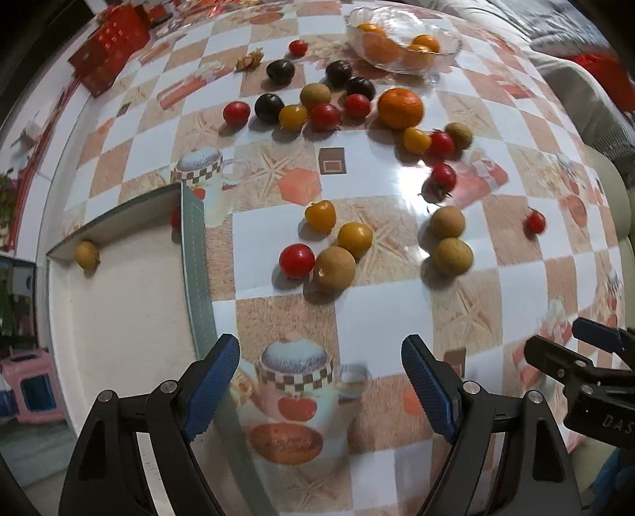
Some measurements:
**Question:** In the actual world, the large orange at (400, 108) is how far from the white box at (131, 301) (millimetres)? Just the number.
**Answer:** 264

**Question:** How far is point (169, 432) from me, looking through this camera (millimetres)? Just the number.
**Answer:** 49

**Question:** how far away is the tan longan at (334, 269) from the camera in this shot
Give it in millimetres. Just the number.
**Answer:** 140

**Question:** Along the viewing direction, how far away is point (153, 171) (millimetres)? Just the number.
**Answer:** 179

**Question:** Is the large orange at (400, 108) less than 300 mm from the camera? (Y/N)
**Answer:** Y

**Question:** What depth would a depth sensor at the camera report for the red tomato at (297, 260) (millimetres)? Just the number.
**Answer:** 144

